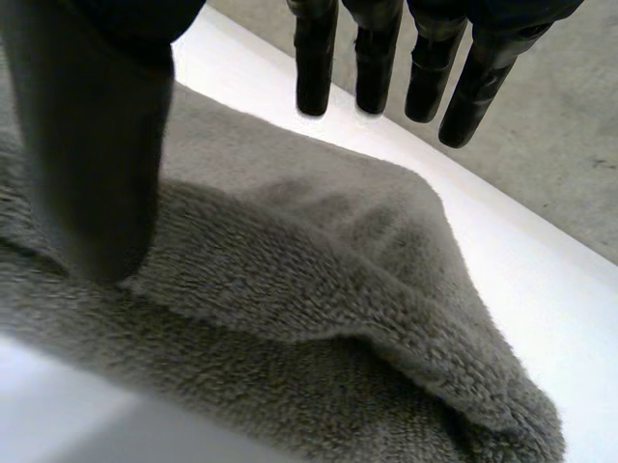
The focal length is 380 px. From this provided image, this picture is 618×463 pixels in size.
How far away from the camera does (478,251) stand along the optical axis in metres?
0.392

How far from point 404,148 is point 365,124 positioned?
69mm

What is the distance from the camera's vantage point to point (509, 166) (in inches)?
23.90

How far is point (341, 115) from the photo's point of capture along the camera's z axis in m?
0.562

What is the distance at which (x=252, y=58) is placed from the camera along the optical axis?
1.951 feet

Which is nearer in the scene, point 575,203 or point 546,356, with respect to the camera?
point 546,356

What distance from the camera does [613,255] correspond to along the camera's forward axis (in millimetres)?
560

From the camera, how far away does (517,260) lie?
0.411m

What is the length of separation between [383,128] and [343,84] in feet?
0.564

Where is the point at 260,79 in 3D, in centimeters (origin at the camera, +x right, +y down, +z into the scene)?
(-6.2, -20.2, 51.4)

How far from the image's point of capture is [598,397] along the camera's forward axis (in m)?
0.282

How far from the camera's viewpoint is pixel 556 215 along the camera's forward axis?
0.588m

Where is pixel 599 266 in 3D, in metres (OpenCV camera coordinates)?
(0.401, 0.052, 0.514)

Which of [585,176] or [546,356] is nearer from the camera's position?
[546,356]

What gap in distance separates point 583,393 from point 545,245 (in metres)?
0.255

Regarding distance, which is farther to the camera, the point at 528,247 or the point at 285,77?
the point at 285,77

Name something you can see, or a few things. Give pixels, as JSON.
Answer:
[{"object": "cloth", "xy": [319, 280]}]

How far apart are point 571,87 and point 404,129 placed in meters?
0.247
